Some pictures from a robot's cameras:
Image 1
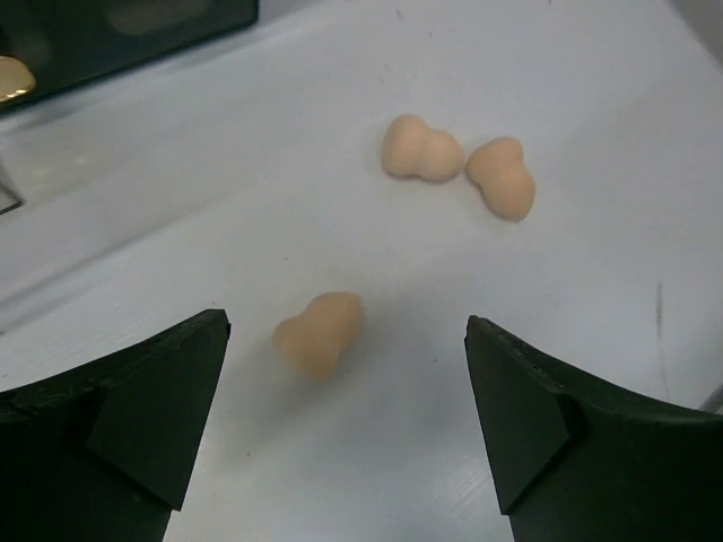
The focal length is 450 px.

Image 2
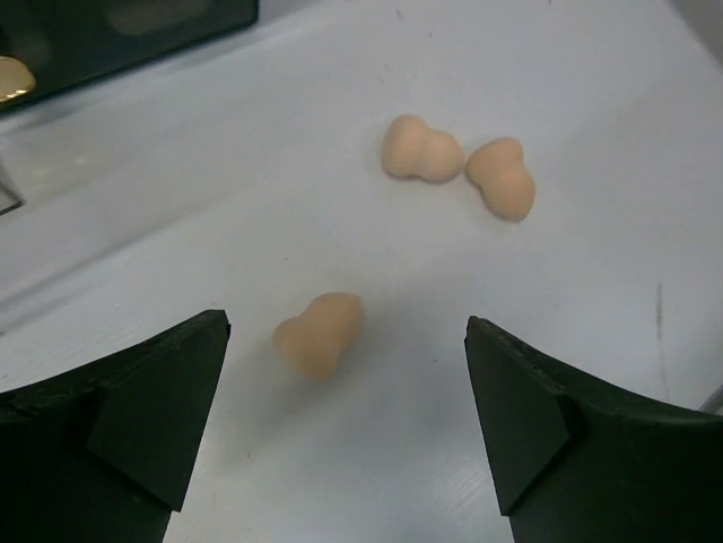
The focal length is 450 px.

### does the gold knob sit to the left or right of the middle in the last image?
Left

